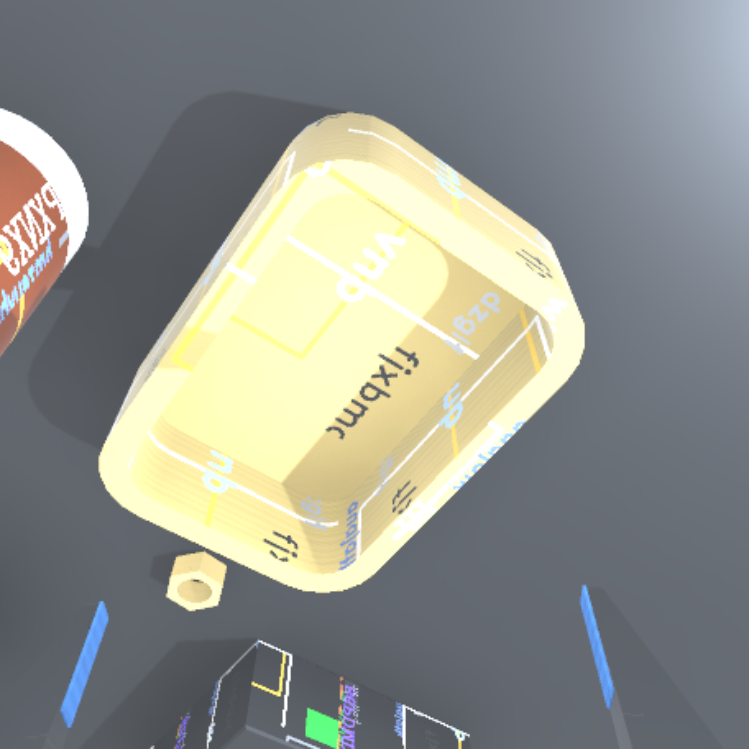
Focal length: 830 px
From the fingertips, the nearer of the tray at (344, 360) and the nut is the tray.
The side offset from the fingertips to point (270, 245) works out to 16 millimetres left.
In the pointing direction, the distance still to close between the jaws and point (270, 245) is 61 millimetres.
